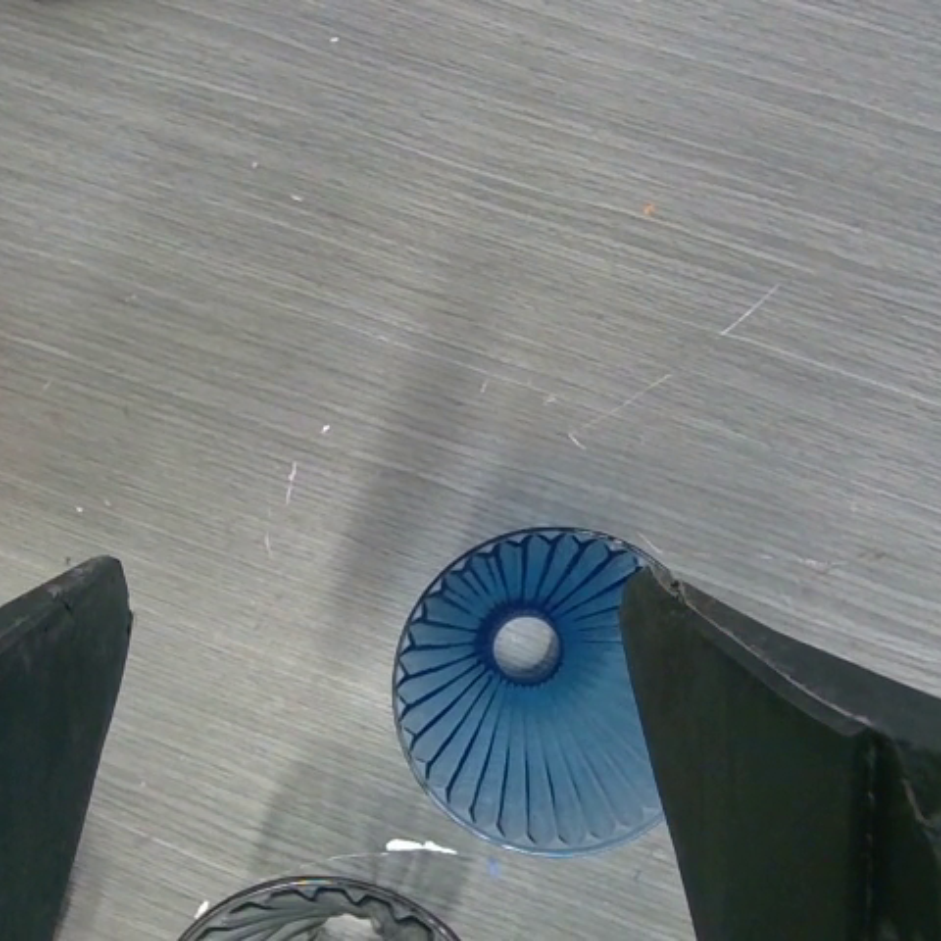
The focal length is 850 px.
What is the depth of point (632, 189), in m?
0.322
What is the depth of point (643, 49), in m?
0.322
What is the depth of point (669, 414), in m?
0.321
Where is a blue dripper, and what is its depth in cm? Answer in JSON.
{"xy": [526, 687], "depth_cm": 31.5}
